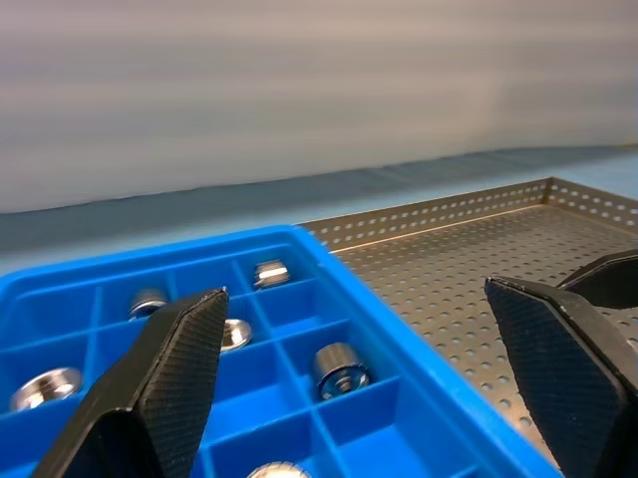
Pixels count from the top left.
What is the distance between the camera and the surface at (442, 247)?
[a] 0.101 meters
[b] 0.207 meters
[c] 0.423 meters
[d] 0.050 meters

c

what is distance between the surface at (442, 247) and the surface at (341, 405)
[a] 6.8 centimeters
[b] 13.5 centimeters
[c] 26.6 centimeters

c

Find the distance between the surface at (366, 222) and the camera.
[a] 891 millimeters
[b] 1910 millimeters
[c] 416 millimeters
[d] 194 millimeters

c

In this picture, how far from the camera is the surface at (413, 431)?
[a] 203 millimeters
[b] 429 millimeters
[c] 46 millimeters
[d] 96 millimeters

a

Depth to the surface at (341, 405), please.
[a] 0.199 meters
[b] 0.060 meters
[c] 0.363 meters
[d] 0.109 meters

a

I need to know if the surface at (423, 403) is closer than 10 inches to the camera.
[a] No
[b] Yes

b

